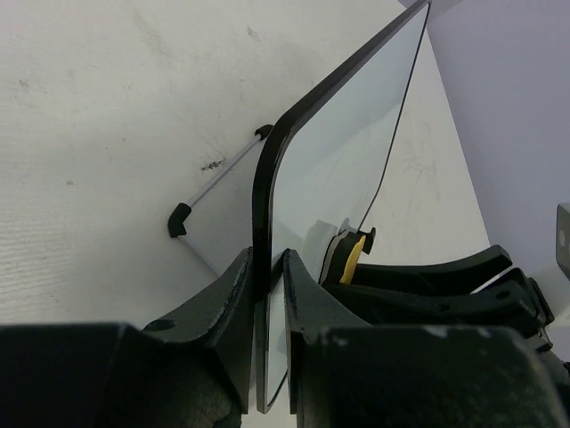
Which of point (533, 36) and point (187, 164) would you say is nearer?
point (187, 164)

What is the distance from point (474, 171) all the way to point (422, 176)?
0.31 m

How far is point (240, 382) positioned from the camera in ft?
0.30

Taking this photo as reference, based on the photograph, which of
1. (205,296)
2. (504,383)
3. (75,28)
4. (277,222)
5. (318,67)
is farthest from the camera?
(318,67)

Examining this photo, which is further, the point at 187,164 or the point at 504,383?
the point at 187,164

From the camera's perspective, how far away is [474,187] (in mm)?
814

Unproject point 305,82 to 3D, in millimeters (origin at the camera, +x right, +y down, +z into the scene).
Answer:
(26, -162, 418)

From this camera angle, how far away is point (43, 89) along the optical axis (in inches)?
8.47

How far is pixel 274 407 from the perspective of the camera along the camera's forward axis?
0.903 ft

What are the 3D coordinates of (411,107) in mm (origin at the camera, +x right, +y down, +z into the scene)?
(234, -202, 637)

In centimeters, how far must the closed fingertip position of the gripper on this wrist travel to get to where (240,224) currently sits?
15.2

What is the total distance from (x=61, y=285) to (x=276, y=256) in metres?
0.14

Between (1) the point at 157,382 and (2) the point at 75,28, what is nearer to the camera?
(1) the point at 157,382

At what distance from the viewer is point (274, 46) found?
1.291ft

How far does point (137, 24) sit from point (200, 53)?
2.25 inches

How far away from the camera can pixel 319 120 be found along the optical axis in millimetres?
139

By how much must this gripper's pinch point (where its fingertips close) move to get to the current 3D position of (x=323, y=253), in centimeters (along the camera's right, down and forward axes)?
(3.2, 0.7, 8.5)

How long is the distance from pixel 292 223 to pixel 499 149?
808 millimetres

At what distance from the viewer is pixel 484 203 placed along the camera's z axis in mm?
802

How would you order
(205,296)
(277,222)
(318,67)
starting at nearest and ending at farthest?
1. (205,296)
2. (277,222)
3. (318,67)

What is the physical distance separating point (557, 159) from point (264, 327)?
814 millimetres

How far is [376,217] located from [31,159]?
14.41 inches

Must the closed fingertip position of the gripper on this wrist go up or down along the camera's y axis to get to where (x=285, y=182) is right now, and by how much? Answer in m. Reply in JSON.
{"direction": "up", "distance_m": 0.030}

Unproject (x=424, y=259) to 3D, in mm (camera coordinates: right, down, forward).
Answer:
(210, 62, 518)

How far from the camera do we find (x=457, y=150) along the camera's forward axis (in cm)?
77.1

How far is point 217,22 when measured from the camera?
339mm

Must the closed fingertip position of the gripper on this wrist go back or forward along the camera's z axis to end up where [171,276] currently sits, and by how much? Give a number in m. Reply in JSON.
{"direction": "forward", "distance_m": 0.094}
